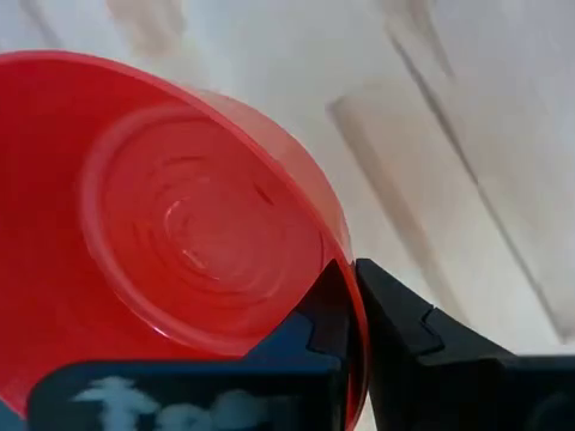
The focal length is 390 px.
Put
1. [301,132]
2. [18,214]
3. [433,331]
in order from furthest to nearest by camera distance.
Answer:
[301,132], [18,214], [433,331]

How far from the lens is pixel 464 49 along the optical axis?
165 mm

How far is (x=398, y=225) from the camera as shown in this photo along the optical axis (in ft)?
0.639

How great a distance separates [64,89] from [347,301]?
9.0 centimetres

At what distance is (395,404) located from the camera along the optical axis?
0.070m

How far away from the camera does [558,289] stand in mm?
168

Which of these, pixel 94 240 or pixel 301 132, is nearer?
pixel 94 240

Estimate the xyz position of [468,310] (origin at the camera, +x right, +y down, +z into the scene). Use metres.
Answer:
(0.091, 0.048, 0.188)

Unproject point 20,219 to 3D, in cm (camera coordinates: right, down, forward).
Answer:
(-8.2, 0.1, 12.8)

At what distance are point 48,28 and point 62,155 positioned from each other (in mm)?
195

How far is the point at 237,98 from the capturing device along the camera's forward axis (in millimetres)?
217

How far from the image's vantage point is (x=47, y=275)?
5.33 inches

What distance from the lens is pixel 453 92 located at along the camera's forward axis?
170 mm

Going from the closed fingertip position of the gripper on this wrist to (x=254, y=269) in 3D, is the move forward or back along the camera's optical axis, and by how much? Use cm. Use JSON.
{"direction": "forward", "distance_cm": 2.7}

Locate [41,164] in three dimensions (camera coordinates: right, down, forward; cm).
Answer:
(-7.3, -1.5, 12.3)

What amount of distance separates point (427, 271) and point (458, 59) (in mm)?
102

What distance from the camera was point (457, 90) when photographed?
0.169m

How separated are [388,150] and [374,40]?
52 mm

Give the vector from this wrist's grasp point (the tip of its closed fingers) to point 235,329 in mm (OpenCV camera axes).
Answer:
(-39, 23, 33)

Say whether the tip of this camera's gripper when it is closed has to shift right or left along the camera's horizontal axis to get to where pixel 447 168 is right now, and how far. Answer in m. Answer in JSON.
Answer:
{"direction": "right", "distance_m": 0.055}

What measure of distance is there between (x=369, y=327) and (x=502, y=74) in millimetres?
137

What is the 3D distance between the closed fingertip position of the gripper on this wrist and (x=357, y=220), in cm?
9.8

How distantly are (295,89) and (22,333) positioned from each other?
0.153 m

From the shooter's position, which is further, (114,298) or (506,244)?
(506,244)

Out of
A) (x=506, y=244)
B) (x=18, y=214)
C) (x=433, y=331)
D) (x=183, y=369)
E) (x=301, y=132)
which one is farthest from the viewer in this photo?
(x=301, y=132)

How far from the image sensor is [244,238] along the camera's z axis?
0.432 ft

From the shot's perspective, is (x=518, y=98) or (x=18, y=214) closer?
(x=18, y=214)
